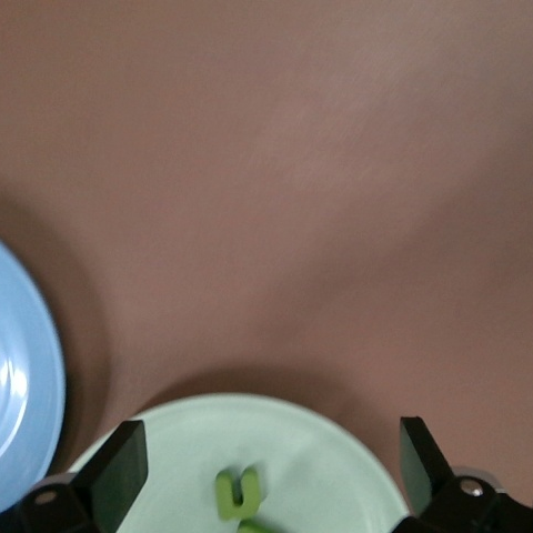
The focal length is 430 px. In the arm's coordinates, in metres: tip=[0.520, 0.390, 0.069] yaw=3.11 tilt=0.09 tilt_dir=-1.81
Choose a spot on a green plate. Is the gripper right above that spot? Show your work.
Green plate: at (324, 483)
Where the gripper would land: (279, 372)
Error right in the image ≈ 0.024 m
Error up in the image ≈ -0.060 m
Image right, in the arm's axes = (cos(yaw), sin(yaw)) = (cos(3.11), sin(3.11)) = (-1.000, 0.032)
Image up, in the arm's axes = (-sin(yaw), cos(yaw)) = (-0.032, -1.000)
Move = error right × image right + error up × image up = 0.024 × (-1.000, 0.032) + (-0.060) × (-0.032, -1.000) = (-0.022, 0.061) m
New position = tip + move = (0.520, 0.390) + (-0.022, 0.061) = (0.498, 0.451) m
Distance to move = √((-0.022)² + 0.061²) = 0.065 m
Lined up (within 0.02 m)? 0.065 ≥ 0.02, so no
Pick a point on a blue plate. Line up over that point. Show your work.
Blue plate: at (3, 352)
Where the gripper would land: (279, 372)
Error right in the image ≈ -0.146 m
Error up in the image ≈ 0.014 m
Image right, in the arm's axes = (cos(yaw), sin(yaw)) = (cos(3.11), sin(3.11)) = (-1.000, 0.032)
Image up, in the arm's axes = (-sin(yaw), cos(yaw)) = (-0.032, -1.000)
Move = error right × image right + error up × image up = -0.146 × (-1.000, 0.032) + 0.014 × (-0.032, -1.000) = (0.146, -0.019) m
New position = tip + move = (0.520, 0.390) + (0.146, -0.019) = (0.666, 0.371) m
Distance to move = √(0.146² + (-0.019)²) = 0.147 m
Lined up before moving (within 0.02 m)? 0.147 ≥ 0.02, so no
